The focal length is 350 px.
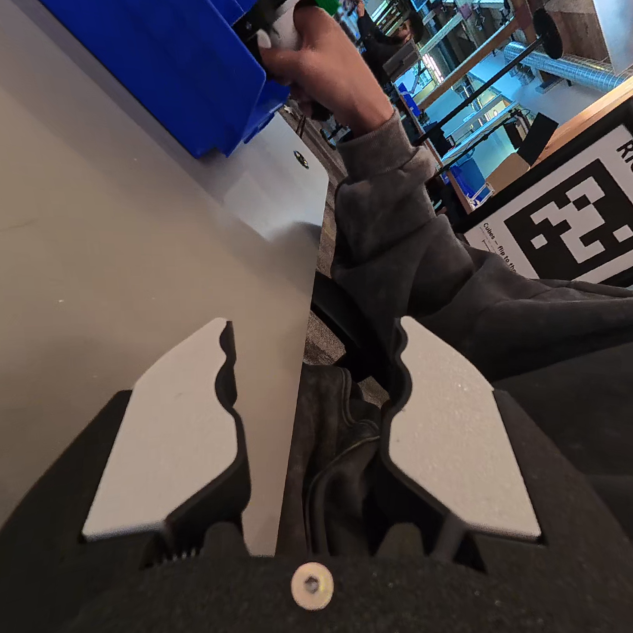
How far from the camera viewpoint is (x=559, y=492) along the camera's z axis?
0.063 meters

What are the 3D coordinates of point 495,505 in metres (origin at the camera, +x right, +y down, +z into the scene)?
(0.033, 0.035, 0.061)

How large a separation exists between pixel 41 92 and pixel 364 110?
0.894 ft

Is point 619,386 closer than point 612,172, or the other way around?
point 619,386

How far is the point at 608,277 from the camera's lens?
1.826 ft

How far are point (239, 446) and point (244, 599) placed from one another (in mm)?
31

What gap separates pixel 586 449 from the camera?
261mm

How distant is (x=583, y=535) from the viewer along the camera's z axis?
0.056 m

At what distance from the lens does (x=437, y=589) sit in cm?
4.5

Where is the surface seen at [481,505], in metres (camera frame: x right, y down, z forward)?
(0.030, 0.035, 0.061)

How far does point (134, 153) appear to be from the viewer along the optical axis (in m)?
0.281

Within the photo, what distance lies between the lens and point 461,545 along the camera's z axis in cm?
5.9

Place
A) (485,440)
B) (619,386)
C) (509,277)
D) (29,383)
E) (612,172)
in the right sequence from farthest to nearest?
(612,172)
(509,277)
(619,386)
(29,383)
(485,440)

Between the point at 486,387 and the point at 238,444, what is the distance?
6.4cm

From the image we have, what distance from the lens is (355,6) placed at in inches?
94.08

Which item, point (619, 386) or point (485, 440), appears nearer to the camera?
point (485, 440)

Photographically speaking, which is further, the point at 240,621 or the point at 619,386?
the point at 619,386

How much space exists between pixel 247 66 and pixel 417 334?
0.897 feet

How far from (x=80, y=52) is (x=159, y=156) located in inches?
3.69

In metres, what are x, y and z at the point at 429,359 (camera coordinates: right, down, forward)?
(0.033, 0.013, 0.100)

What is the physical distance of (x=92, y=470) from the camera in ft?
0.220

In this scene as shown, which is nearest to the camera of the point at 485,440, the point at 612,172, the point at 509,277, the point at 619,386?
the point at 485,440
